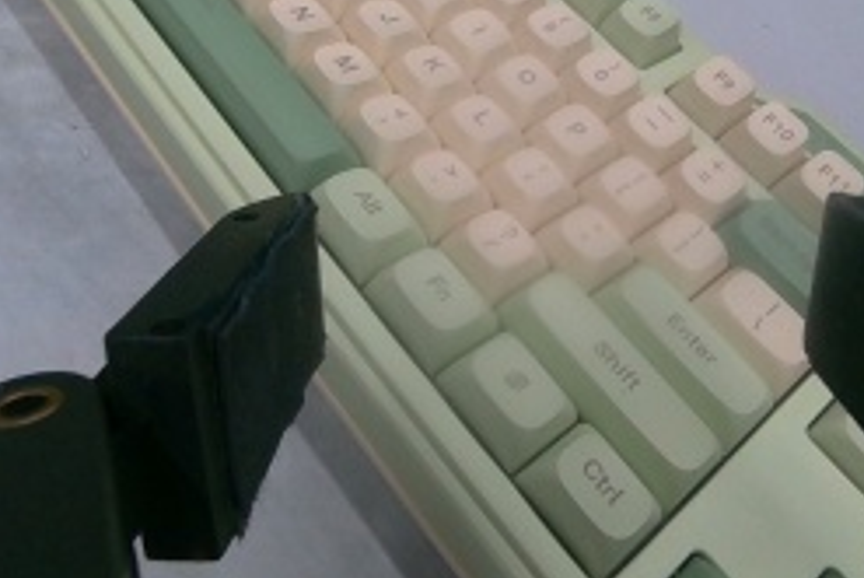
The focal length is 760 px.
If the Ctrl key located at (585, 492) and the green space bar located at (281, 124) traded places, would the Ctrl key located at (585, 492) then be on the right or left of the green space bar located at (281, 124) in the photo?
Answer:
Left.
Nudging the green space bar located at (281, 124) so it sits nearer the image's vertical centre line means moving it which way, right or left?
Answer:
Right.
